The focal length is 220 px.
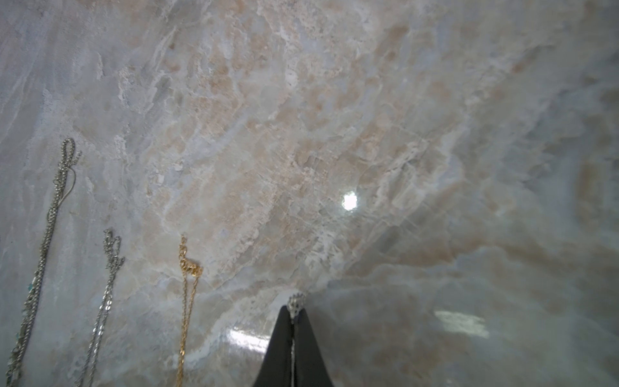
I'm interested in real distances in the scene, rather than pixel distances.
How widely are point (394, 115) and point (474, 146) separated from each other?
34 mm

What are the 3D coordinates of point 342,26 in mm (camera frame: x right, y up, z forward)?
(24, 82, 114)

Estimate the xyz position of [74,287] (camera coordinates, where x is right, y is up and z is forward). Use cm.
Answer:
(-16.4, -6.5, 16.1)

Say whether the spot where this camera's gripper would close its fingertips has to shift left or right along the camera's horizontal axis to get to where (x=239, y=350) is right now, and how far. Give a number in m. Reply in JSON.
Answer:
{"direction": "left", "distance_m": 0.030}

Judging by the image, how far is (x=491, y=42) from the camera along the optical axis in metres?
0.090

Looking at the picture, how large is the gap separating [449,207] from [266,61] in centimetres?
11.8

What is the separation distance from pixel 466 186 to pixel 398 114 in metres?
0.040

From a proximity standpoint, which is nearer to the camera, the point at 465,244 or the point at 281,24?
the point at 465,244

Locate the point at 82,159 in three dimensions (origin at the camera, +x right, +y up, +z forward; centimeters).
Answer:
(-17.3, 2.6, 17.6)

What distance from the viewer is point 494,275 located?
0.081 metres

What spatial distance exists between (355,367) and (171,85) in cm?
18.9

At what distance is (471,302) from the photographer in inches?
3.25

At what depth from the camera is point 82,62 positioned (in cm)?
19.3

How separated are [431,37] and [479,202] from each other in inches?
2.81

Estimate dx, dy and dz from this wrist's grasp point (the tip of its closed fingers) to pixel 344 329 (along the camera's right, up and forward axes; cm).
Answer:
(2.1, -0.6, 0.1)

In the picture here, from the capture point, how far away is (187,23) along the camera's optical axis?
0.504ft

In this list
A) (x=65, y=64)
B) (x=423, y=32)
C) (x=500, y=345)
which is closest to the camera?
(x=500, y=345)

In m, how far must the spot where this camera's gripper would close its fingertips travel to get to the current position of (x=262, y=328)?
0.025

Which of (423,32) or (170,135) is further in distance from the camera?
(170,135)

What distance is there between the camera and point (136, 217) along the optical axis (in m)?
0.147

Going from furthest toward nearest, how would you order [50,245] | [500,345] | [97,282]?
[50,245], [97,282], [500,345]

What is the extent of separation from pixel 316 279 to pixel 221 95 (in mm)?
115

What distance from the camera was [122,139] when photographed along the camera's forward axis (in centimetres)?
16.2

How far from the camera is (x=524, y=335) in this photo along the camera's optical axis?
0.252 ft

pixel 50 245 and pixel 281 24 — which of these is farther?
pixel 50 245

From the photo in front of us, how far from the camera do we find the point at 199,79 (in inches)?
5.64

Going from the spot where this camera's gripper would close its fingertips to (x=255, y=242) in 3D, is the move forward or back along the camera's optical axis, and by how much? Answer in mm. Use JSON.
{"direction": "forward", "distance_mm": 21}
